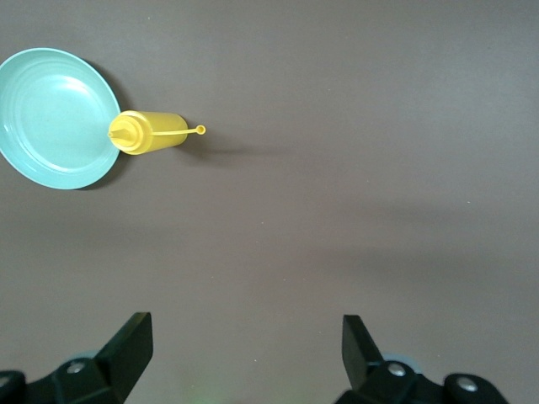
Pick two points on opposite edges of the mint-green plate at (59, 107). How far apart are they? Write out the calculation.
Actual span ≈ 19.6 cm
Opposite edges: (59, 50), (59, 188)
Span in pixels = 188 - 50 = 138 px
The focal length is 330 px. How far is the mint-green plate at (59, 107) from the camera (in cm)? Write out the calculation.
Depth = focal length * actual span / span in pixels = 330 * 19.6 / 138 = 46.9 cm
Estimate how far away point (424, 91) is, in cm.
46.3
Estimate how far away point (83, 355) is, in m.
0.60
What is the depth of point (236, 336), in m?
0.58
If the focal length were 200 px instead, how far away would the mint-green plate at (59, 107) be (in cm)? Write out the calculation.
Depth = focal length * actual span / span in pixels = 200 * 19.6 / 138 = 28.4 cm
